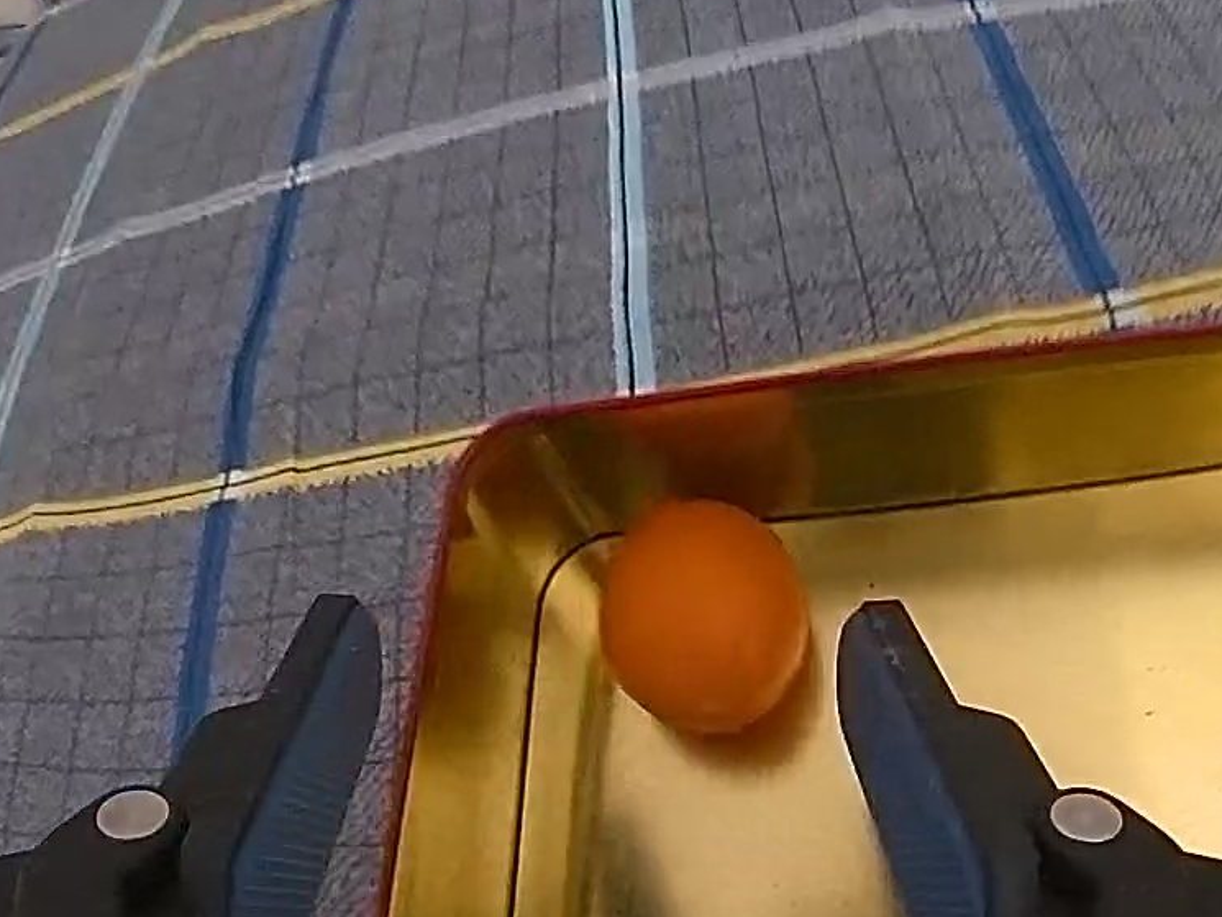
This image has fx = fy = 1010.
Would the test x < width / 2 evaluate to true for the gold-lined tin located at (1175,542)?
(1) yes (2) no
(2)

To slide the gold-lined tin located at (1175,542) toward the centre of the photo, which side of it should you push on, right or left?
(1) left (2) right
(2)

